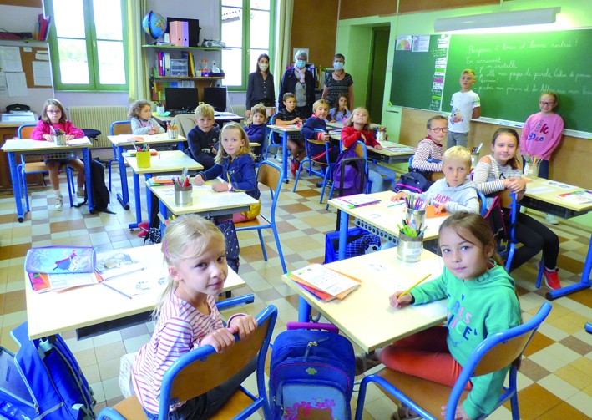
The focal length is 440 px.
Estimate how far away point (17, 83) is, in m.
5.65
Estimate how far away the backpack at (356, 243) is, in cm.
297.9
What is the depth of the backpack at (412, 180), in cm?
397.5
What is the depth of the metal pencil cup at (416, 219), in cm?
220.7
